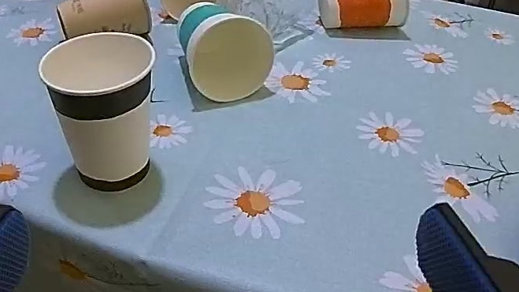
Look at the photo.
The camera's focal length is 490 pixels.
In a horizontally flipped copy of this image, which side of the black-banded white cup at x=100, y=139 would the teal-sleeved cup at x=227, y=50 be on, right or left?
left
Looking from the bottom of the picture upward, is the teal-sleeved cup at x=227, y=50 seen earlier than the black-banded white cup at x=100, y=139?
no
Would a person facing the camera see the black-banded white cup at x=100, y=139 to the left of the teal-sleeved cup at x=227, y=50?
no
